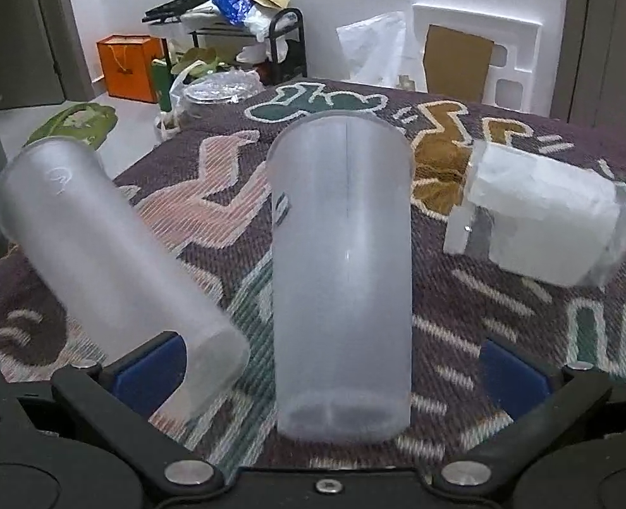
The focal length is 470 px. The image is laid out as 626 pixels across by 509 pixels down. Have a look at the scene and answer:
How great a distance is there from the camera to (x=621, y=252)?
21.6 centimetres

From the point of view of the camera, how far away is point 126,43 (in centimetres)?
206.4

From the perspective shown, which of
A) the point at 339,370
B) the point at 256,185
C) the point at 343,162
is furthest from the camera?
the point at 256,185

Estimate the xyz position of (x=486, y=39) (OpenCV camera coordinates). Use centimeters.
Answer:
(56.6, -69.7, 135.4)

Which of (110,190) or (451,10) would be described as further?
(451,10)

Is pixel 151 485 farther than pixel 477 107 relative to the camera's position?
No

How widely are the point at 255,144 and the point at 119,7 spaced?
7.509 ft

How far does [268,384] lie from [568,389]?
16.4 cm

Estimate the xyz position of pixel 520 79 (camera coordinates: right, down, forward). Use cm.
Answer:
(68.8, -57.5, 138.5)

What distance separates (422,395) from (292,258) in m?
0.088

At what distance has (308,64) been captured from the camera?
1.777 metres

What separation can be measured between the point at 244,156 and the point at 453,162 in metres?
0.169

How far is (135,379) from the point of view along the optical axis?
10.4cm

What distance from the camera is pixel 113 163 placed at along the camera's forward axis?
1830mm

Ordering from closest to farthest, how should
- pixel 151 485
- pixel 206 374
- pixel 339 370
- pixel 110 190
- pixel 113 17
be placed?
pixel 151 485
pixel 339 370
pixel 206 374
pixel 110 190
pixel 113 17

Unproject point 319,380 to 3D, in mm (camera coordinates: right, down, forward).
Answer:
(2, 45, 165)

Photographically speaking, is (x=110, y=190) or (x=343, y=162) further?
(x=110, y=190)

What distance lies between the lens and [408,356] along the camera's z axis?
183mm

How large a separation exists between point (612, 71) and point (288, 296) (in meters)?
1.530

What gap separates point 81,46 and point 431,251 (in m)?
2.626

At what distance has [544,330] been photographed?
0.228m

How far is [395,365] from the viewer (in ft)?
0.567

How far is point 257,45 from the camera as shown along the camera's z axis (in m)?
1.643
